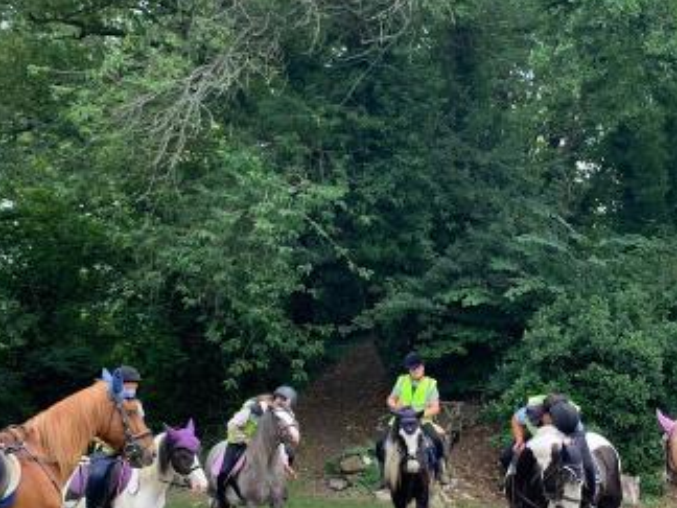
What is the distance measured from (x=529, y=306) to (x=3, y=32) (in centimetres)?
1219

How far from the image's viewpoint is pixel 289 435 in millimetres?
12655

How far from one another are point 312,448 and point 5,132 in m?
9.17

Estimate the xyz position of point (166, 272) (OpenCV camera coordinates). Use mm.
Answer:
(-3291, 362, 20379)

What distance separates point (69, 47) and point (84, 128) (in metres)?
5.62

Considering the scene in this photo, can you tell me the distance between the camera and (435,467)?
13705 mm

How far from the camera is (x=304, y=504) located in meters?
18.4

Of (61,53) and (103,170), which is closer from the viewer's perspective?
(103,170)

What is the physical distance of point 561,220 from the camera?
21445mm

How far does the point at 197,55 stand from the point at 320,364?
9.81 metres

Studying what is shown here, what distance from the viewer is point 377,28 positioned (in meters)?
20.7

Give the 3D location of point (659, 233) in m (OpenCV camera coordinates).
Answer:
(7.68, -0.50, 24.14)

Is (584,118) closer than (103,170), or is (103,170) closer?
(103,170)

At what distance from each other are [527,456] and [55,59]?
591 inches

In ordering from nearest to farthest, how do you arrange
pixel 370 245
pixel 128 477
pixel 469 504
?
1. pixel 128 477
2. pixel 469 504
3. pixel 370 245

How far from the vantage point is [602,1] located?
18030 mm

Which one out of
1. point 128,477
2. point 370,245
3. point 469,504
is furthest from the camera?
point 370,245

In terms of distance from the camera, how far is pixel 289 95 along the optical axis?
802 inches

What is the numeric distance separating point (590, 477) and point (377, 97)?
12.2 meters

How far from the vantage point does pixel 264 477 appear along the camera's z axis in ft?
42.2

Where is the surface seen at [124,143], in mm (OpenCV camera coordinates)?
(-3546, -1851, 17724)

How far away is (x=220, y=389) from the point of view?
79.3ft
